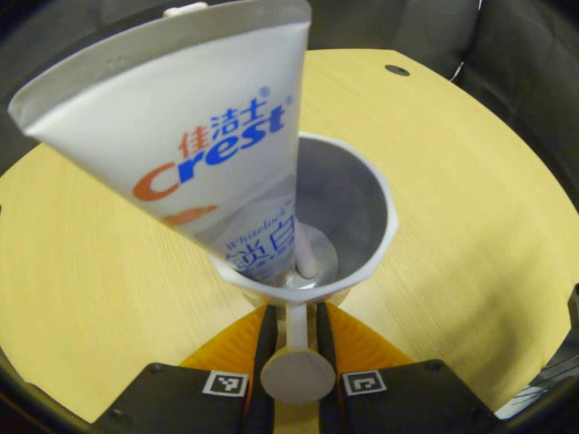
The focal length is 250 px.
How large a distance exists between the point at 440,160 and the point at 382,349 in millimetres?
277

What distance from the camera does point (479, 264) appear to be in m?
0.20

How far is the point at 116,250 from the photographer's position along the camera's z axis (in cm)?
21.1

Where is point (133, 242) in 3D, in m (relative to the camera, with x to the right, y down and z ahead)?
(-0.167, 0.032, 0.217)

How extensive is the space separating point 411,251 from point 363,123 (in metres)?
0.20

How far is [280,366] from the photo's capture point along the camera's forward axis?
0.07 meters

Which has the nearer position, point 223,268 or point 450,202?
point 223,268

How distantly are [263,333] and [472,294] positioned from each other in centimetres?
21.8

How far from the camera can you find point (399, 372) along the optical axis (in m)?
0.06

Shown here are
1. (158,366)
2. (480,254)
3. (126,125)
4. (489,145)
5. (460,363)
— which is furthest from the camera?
(489,145)

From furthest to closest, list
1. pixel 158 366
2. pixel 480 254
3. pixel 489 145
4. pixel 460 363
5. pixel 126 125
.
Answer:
pixel 489 145
pixel 480 254
pixel 460 363
pixel 158 366
pixel 126 125

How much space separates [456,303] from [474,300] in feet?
0.08

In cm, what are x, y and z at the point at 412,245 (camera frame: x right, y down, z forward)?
(12.1, 3.3, 21.4)

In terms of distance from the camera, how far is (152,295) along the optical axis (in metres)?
0.20

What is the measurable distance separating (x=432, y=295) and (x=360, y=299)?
75 mm

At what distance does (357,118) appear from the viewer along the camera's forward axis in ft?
0.97

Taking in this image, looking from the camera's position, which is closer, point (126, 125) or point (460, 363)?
point (126, 125)

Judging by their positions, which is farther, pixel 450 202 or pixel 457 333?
pixel 450 202

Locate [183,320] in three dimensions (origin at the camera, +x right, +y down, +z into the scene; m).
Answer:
(-0.096, 0.107, 0.185)

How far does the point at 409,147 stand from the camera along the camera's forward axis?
0.27 meters

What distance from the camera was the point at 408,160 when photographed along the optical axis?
260mm

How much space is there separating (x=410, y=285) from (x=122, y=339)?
0.28 m

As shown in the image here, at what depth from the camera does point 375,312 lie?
0.606 feet
